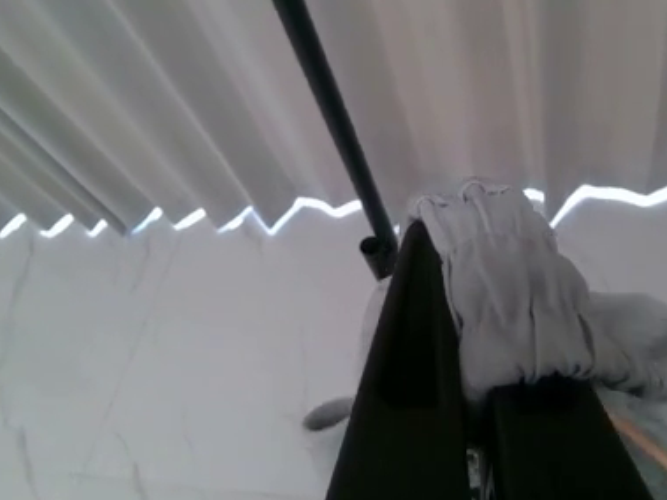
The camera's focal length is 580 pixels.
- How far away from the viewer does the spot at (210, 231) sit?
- 5.7 ft
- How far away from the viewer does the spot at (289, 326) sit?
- 4.9 ft
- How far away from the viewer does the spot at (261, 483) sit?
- 4.3 ft
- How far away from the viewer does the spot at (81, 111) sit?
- 4.9 ft
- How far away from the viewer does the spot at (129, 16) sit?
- 3.9 ft
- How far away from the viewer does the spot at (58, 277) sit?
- 6.1 ft
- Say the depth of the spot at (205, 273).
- 5.5 ft
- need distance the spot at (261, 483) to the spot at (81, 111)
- 3.2 ft
